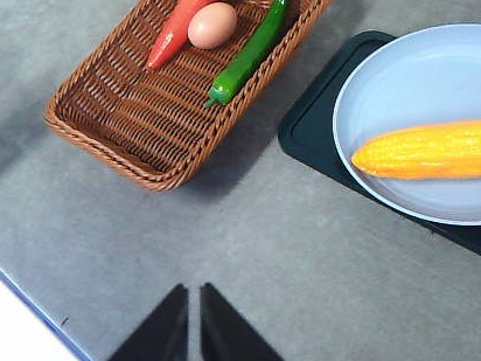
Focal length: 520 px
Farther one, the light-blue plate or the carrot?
The carrot is the farther one.

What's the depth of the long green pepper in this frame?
Maybe 523mm.

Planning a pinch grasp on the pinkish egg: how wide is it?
Roughly 50mm.

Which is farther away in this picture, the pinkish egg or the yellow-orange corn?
The pinkish egg is further away.

